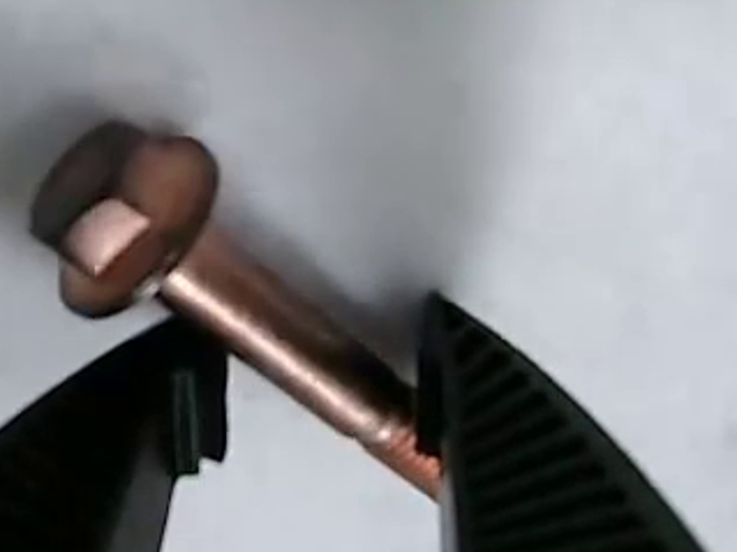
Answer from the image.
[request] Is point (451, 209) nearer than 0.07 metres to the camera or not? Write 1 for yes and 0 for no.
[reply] 0
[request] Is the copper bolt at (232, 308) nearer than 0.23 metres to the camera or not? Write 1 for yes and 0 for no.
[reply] 1
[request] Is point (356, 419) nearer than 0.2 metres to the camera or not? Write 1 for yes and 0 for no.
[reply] 1
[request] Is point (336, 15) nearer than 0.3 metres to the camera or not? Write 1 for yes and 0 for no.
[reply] 1
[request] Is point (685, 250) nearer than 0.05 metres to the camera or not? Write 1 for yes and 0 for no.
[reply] 0
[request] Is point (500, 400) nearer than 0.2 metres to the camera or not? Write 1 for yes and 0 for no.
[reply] 1
